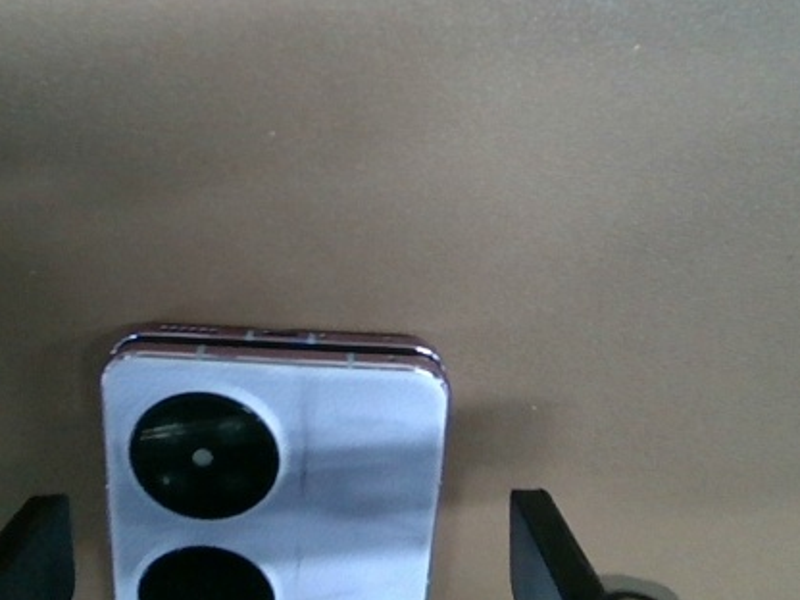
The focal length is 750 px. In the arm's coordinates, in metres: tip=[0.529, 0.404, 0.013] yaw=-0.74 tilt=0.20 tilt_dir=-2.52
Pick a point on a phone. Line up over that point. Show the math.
Phone: at (281, 529)
Spot straight below the gripper: (292, 504)
Gap right in the picture ≈ -0.002 m
Gap up in the picture ≈ -0.003 m
Picture right, in the arm's axes = (cos(yaw), sin(yaw)) = (cos(-0.74), sin(-0.74)) = (0.738, -0.674)
Picture up, in the arm's axes = (-sin(yaw), cos(yaw)) = (0.674, 0.738)
Move = gap right × picture right + gap up × picture up = -0.002 × (0.738, -0.674) + (-0.003) × (0.674, 0.738) = (-0.003, -0.001) m
Target = tip + move = (0.529, 0.404) + (-0.003, -0.001) = (0.526, 0.403) m
Distance to move = √((-0.003)² + (-0.001)²) = 0.003 m
Already lined up (within 0.02 m)? 0.003 < 0.02, so yes
